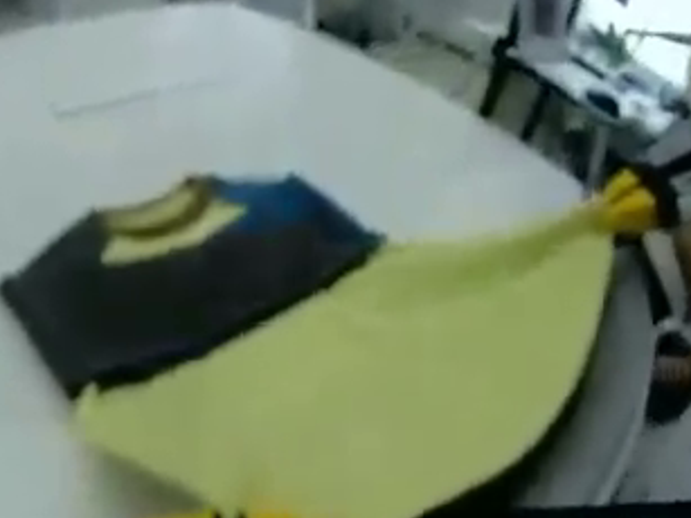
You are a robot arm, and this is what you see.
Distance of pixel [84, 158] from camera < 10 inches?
Nope

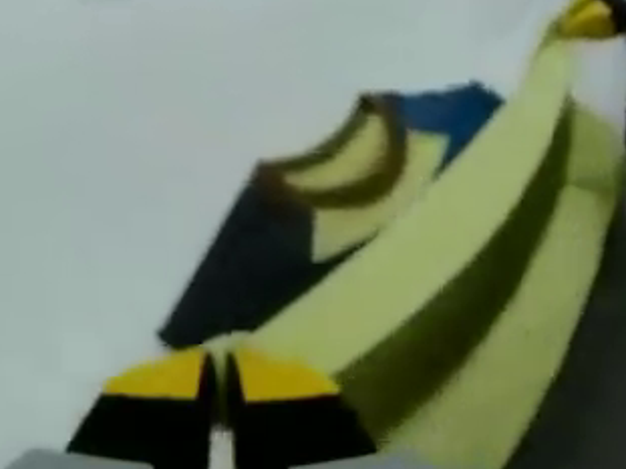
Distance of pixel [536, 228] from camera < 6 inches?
Nope

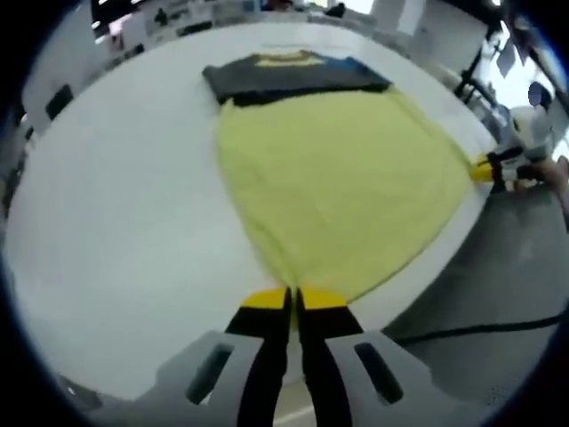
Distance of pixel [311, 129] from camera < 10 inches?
Yep

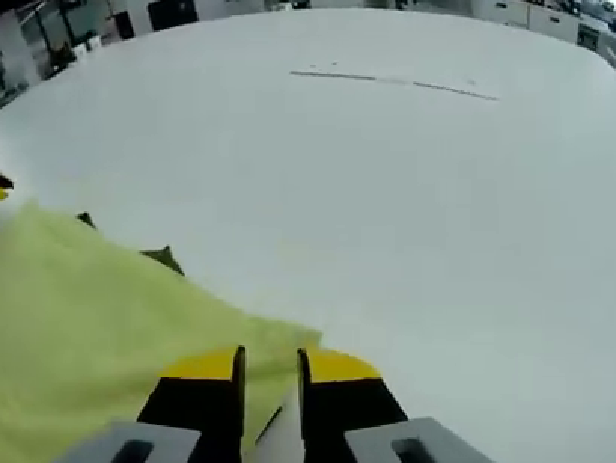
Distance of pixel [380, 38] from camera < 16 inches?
Nope

